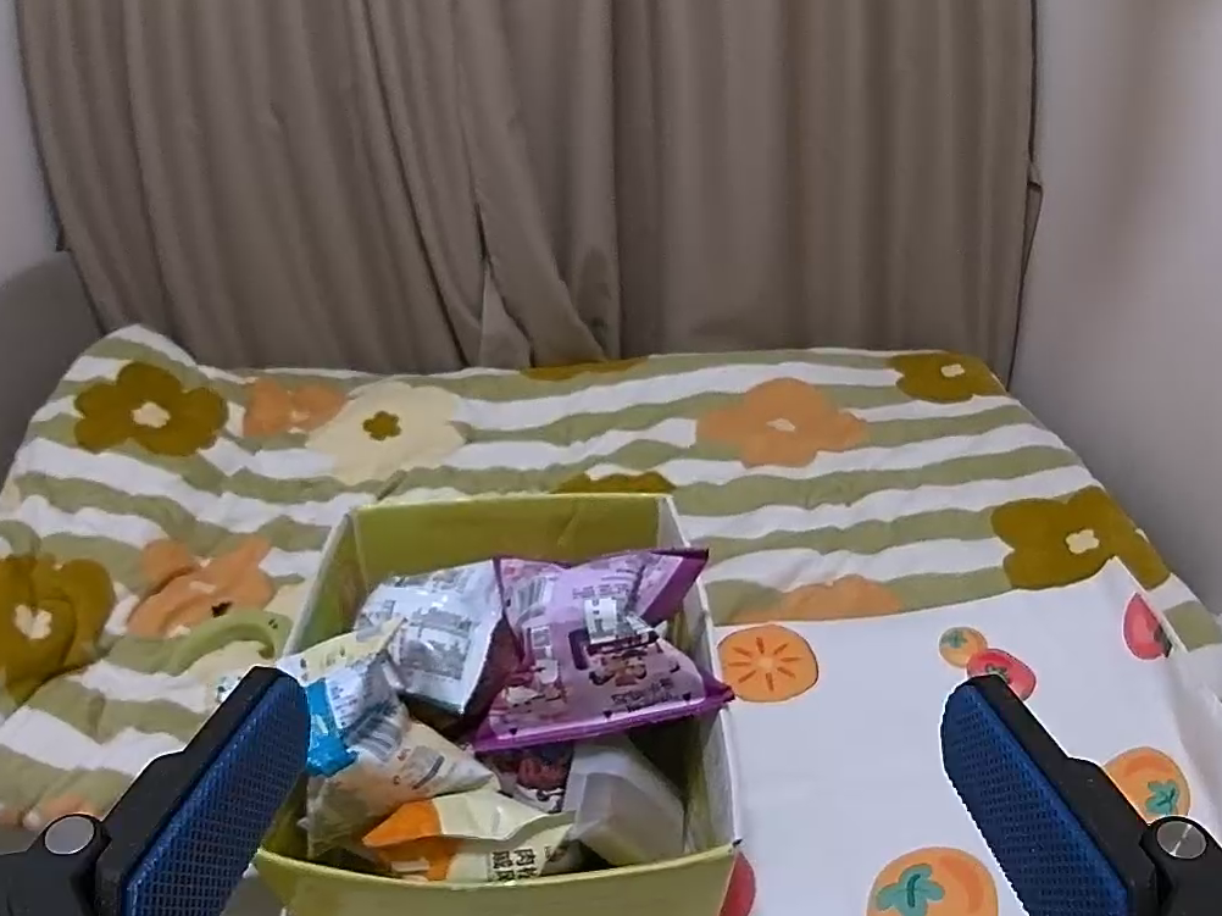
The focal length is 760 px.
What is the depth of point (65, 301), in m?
1.257
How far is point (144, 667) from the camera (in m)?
0.789
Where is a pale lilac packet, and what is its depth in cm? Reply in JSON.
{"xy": [599, 666], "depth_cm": 38.6}
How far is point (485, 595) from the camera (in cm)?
44.8
